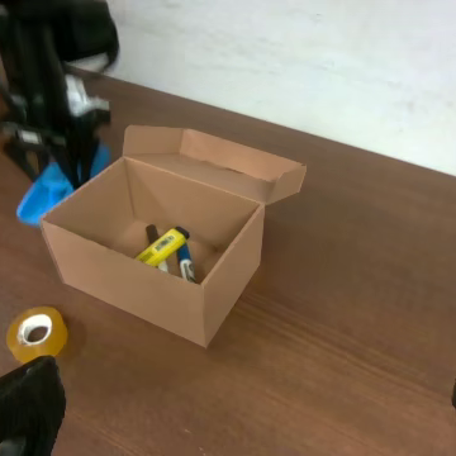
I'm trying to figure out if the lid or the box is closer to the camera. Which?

box

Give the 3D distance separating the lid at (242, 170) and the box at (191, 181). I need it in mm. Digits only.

129

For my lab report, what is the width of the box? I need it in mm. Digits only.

211

